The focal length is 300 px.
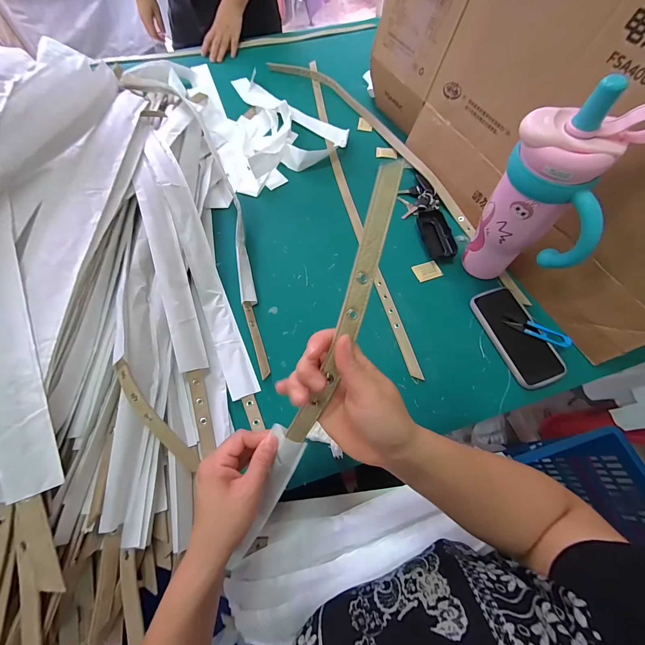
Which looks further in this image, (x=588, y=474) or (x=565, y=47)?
(x=588, y=474)

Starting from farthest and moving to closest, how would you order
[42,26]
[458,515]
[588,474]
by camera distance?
1. [42,26]
2. [588,474]
3. [458,515]

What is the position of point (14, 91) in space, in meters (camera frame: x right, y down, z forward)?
(-0.428, -0.321, 0.421)

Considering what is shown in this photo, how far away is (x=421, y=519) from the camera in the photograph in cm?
41.1

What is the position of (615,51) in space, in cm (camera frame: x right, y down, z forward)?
(37.3, -34.5, 38.6)

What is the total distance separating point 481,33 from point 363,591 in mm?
801

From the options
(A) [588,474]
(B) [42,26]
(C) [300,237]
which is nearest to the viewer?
(C) [300,237]

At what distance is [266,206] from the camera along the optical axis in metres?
0.641

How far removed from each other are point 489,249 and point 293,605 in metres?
0.587

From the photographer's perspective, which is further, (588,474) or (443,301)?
(588,474)

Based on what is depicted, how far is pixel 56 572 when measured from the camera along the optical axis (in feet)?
0.956

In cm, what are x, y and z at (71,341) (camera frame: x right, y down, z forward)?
(-30.0, 2.3, 36.2)

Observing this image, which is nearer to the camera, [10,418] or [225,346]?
[10,418]

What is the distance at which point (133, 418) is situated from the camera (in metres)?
0.370

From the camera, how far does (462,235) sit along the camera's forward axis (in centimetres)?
61.2

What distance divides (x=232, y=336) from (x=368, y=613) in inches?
15.20

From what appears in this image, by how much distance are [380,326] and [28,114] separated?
0.590 meters

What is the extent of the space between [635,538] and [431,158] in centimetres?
109.8

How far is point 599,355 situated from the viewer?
48.5 cm

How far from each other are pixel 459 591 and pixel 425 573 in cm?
3.1

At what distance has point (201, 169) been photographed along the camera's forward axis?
0.658m

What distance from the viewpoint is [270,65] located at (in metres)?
0.859

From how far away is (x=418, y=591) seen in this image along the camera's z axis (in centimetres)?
25.4
